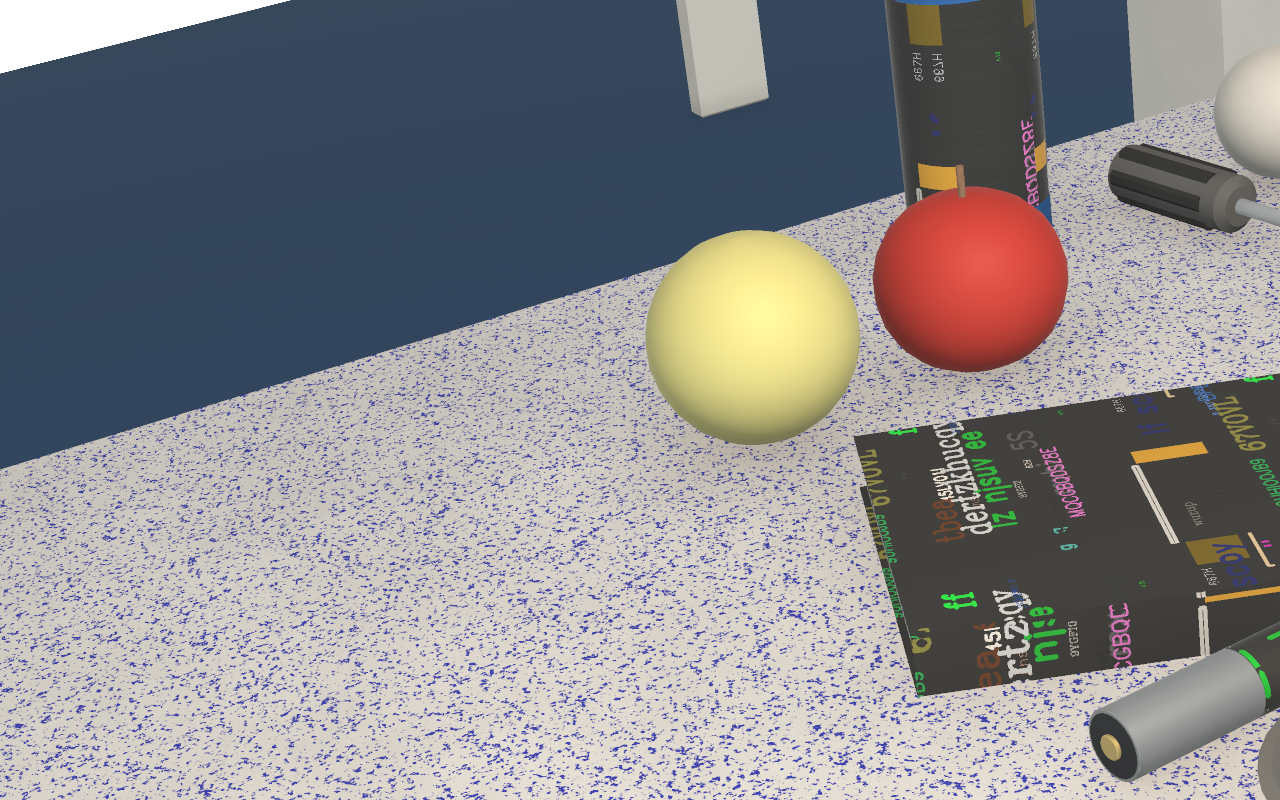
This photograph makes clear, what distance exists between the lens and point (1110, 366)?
30.64 inches

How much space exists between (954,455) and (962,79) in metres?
0.20

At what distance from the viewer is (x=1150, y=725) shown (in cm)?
56.2

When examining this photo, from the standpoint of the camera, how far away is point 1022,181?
867mm

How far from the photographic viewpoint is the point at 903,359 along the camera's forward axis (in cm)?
80.6

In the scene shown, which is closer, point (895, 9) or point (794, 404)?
point (794, 404)

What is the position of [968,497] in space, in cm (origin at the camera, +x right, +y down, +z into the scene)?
(9.1, 2.7, 67.2)

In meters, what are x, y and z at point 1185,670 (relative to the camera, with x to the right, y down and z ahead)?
(0.129, 0.064, 0.577)

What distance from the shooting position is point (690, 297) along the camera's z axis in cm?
73.2

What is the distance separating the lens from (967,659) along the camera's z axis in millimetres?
613

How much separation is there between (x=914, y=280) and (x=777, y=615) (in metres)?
0.14

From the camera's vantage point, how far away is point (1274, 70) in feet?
2.88

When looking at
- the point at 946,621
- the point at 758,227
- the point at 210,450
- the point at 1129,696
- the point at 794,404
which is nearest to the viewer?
the point at 1129,696

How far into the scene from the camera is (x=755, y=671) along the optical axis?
63.9 cm

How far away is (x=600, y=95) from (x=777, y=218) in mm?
780

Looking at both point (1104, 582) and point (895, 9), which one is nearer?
point (1104, 582)

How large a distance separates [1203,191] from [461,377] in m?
0.27

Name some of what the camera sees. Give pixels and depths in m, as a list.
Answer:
- screwdriver [1186, 189]: 0.865 m
- battery [1189, 707]: 0.567 m
